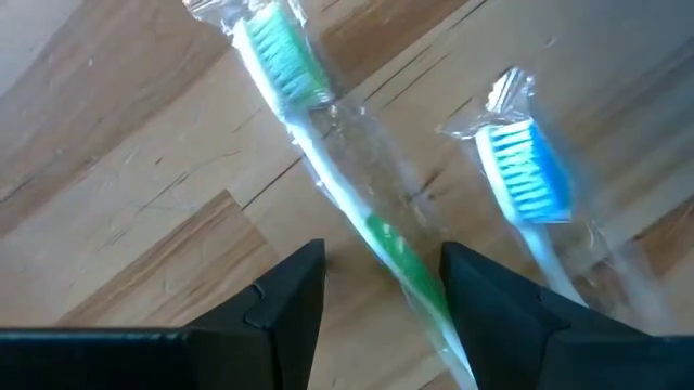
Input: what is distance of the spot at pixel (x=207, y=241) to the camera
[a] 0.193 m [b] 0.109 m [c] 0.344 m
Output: b
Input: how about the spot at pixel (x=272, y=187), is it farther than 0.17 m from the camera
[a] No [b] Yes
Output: a
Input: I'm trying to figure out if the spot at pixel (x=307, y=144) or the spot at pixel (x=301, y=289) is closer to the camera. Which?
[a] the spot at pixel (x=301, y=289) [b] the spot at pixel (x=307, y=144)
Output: a
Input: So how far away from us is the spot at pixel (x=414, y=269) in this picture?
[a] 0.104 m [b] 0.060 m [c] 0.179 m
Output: a
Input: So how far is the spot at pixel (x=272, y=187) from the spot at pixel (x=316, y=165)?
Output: 0.015 m.
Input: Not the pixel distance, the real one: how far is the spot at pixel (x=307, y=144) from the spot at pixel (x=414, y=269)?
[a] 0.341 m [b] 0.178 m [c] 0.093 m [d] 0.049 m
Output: d
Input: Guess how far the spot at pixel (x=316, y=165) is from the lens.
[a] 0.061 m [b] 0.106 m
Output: b
